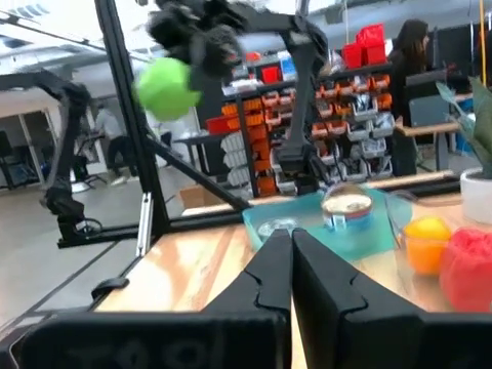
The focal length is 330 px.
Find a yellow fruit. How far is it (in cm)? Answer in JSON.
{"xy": [428, 234], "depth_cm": 40.7}
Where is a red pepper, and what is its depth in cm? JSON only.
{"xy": [483, 262], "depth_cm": 31.4}
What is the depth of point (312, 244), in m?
0.091
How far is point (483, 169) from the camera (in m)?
0.566
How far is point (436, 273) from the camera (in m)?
0.394
